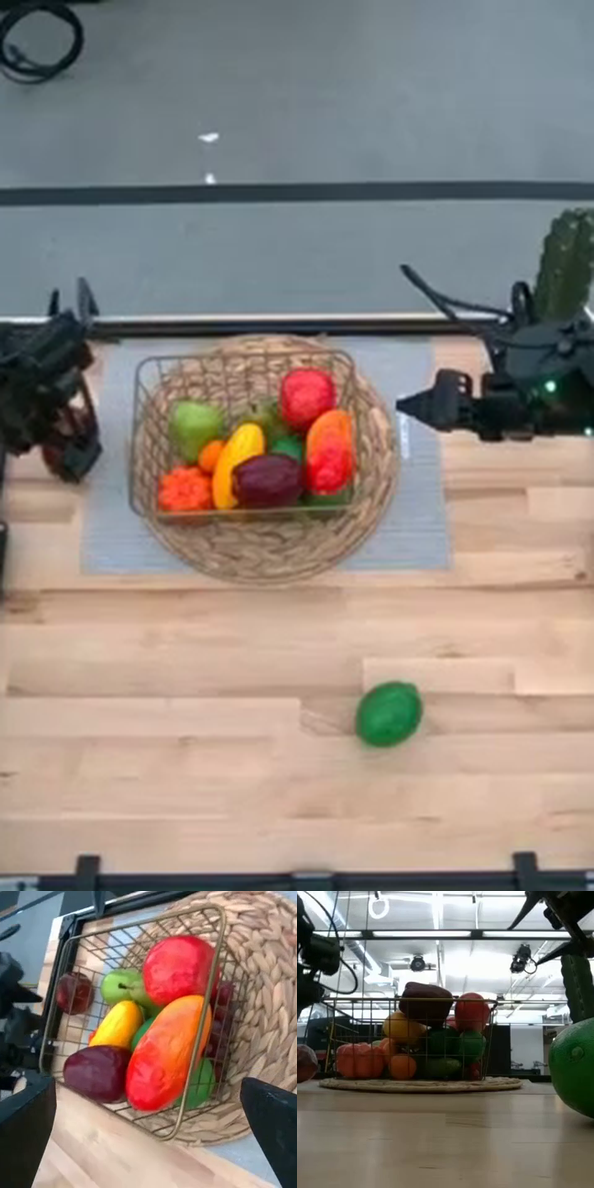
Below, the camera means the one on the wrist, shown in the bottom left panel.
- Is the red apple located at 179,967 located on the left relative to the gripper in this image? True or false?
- false
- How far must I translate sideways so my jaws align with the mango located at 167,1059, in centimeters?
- right 2.4 cm
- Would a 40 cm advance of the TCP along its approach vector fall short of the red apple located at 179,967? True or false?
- false
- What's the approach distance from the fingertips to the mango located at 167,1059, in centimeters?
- 12.0 cm
